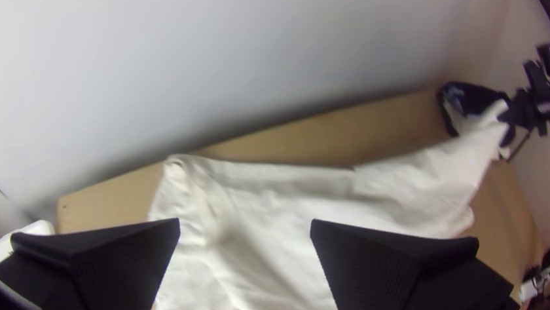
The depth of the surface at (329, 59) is 0.51 meters.
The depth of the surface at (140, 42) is 0.30 meters.
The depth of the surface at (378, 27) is 0.48 meters.
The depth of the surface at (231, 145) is 0.41 meters.
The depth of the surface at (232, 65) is 0.42 meters.
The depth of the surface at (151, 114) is 0.42 meters.
